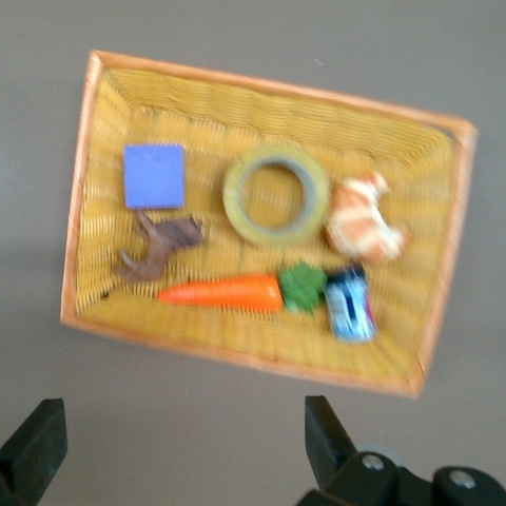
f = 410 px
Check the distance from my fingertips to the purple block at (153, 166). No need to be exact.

30 centimetres

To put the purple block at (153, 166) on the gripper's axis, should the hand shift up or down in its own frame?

up

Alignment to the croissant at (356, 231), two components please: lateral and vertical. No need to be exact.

right: 17 centimetres, up: 5 centimetres

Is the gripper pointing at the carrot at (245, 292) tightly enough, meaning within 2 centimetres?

no

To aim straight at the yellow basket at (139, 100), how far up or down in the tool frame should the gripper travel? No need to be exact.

up: 19 centimetres

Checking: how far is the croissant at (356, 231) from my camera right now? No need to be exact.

43 centimetres

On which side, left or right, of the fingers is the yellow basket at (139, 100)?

left

